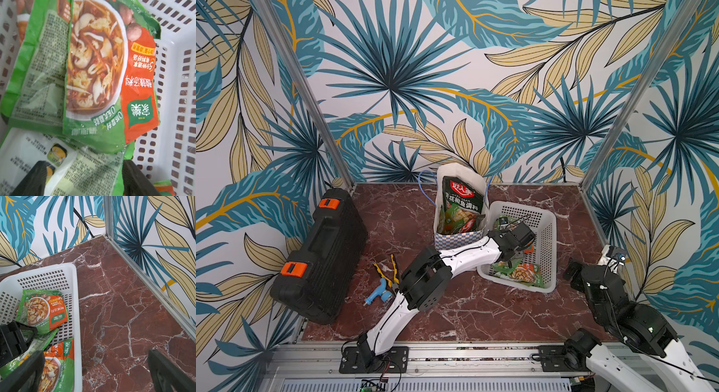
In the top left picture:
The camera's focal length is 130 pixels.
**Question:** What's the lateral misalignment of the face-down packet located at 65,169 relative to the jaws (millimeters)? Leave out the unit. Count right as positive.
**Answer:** -17

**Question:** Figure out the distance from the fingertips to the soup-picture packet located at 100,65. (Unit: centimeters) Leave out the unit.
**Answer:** 7.9

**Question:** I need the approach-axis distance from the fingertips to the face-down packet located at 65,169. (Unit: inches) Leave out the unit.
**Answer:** 0.6

